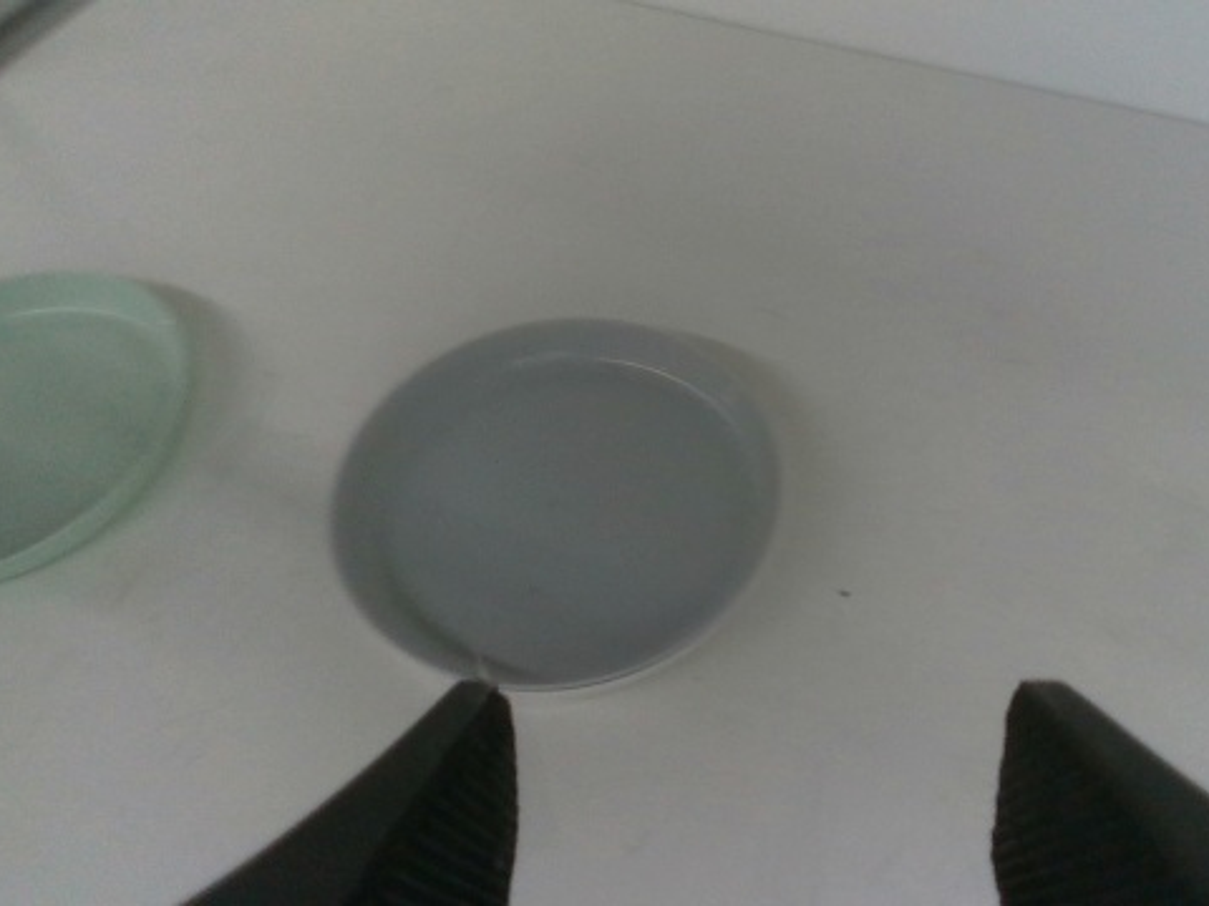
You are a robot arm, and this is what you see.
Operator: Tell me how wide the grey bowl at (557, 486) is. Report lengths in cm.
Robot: approximately 18.1 cm
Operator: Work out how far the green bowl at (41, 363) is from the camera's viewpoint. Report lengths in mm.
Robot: approximately 572 mm
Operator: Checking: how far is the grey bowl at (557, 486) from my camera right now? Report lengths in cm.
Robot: approximately 48.4 cm
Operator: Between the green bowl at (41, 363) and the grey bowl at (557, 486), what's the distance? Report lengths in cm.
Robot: approximately 28.8 cm
